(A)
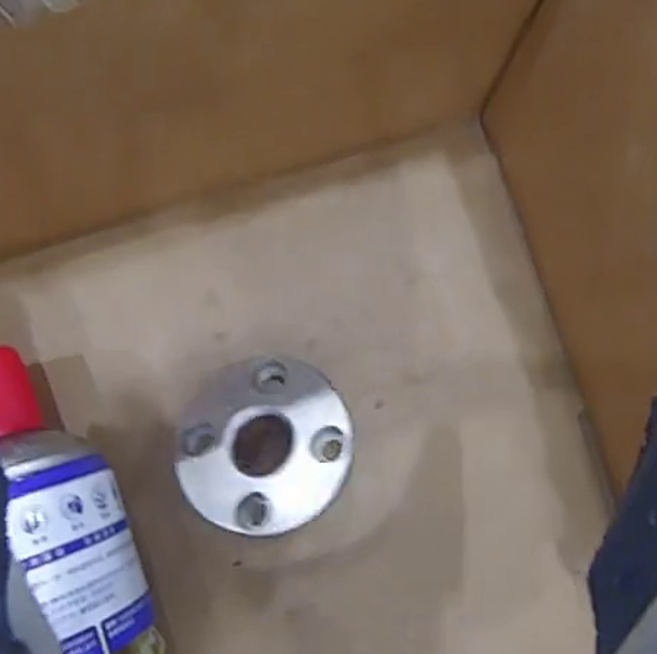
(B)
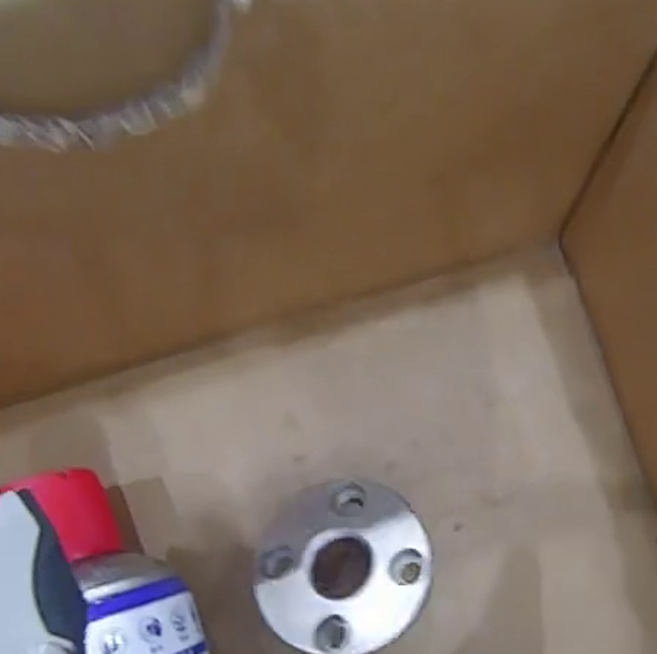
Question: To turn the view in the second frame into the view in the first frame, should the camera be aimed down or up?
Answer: down

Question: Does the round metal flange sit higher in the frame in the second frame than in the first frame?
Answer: no

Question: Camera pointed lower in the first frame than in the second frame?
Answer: yes

